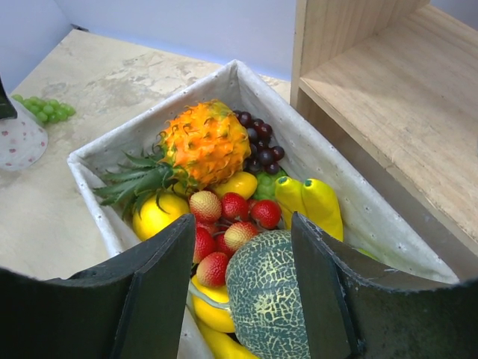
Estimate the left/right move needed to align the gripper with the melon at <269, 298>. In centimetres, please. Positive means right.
+2.0

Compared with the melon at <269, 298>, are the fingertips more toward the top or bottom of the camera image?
top

